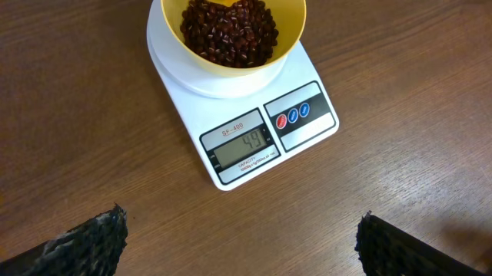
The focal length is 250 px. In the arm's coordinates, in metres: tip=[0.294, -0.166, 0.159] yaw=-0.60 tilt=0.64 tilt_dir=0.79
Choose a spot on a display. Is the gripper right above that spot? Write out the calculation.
Display: at (248, 142)
Where the gripper would land: (222, 198)
Error right in the picture ≈ 0.024 m
Error up in the picture ≈ 0.057 m
Picture right, in the arm's axes = (cos(yaw), sin(yaw)) = (cos(-0.60), sin(-0.60)) = (0.825, -0.565)
Picture up, in the arm's axes = (-sin(yaw), cos(yaw)) = (0.565, 0.825)
Move = error right * picture right + error up * picture up = 0.024 * (0.825, -0.565) + 0.057 * (0.565, 0.825) = (0.052, 0.033) m
Target = tip + move = (0.294, -0.166) + (0.052, 0.033) = (0.346, -0.133) m
Distance to move = sqrt(0.052^2 + 0.033^2) = 0.062 m
Lined up (within 0.02 m)? 0.062 >= 0.02, so no
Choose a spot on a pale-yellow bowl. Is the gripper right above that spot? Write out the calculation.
Pale-yellow bowl: at (284, 19)
Where the gripper would land: (222, 198)
Error right in the picture ≈ 0.051 m
Error up in the picture ≈ 0.170 m
Picture right, in the arm's axes = (cos(yaw), sin(yaw)) = (cos(-0.60), sin(-0.60)) = (0.825, -0.565)
Picture up, in the arm's axes = (-sin(yaw), cos(yaw)) = (0.565, 0.825)
Move = error right * picture right + error up * picture up = 0.051 * (0.825, -0.565) + 0.170 * (0.565, 0.825) = (0.138, 0.111) m
Target = tip + move = (0.294, -0.166) + (0.138, 0.111) = (0.432, -0.055) m
Distance to move = sqrt(0.138^2 + 0.111^2) = 0.177 m
Lined up (within 0.02 m)? 0.177 >= 0.02, so no
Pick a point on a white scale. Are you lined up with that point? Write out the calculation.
White scale: at (257, 116)
Where the gripper would land: (222, 198)
Error right in the picture ≈ 0.032 m
Error up in the picture ≈ 0.084 m
Picture right, in the arm's axes = (cos(yaw), sin(yaw)) = (cos(-0.60), sin(-0.60)) = (0.825, -0.565)
Picture up, in the arm's axes = (-sin(yaw), cos(yaw)) = (0.565, 0.825)
Move = error right * picture right + error up * picture up = 0.032 * (0.825, -0.565) + 0.084 * (0.565, 0.825) = (0.074, 0.051) m
Target = tip + move = (0.294, -0.166) + (0.074, 0.051) = (0.368, -0.115) m
Distance to move = sqrt(0.074^2 + 0.051^2) = 0.090 m
Lined up (within 0.02 m)? 0.090 >= 0.02, so no
